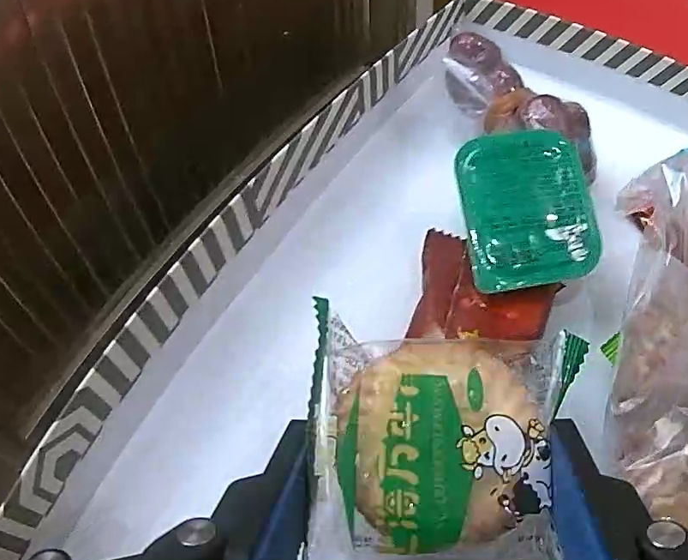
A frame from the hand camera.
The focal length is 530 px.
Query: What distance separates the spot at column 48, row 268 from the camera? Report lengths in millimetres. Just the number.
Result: 372
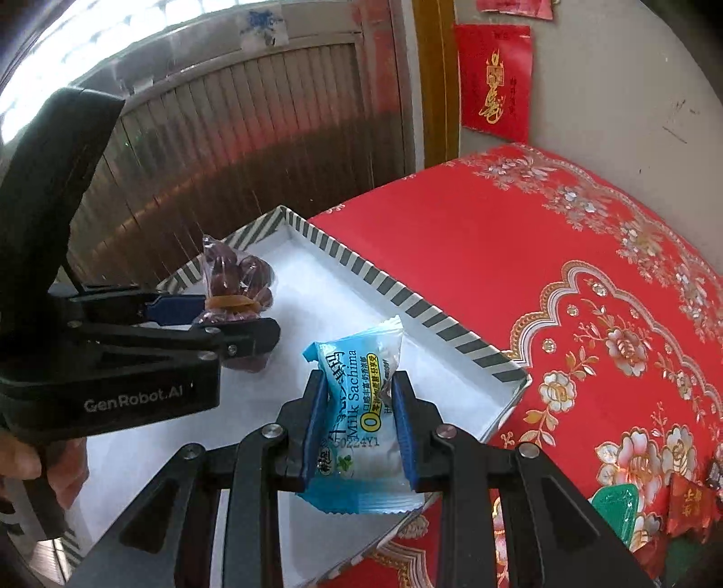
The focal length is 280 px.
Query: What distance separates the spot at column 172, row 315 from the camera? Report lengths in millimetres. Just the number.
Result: 139
